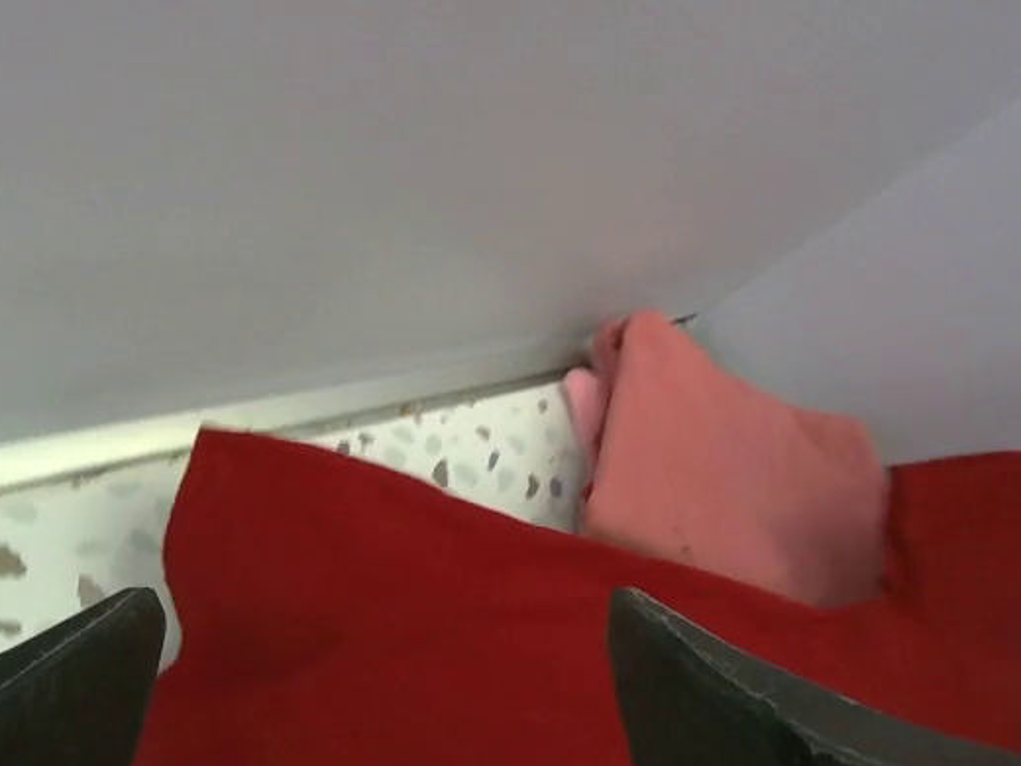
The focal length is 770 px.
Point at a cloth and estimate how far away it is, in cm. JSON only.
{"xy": [745, 486], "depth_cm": 51.7}
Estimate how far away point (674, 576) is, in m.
0.46
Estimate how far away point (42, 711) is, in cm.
10.1
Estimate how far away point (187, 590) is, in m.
0.35
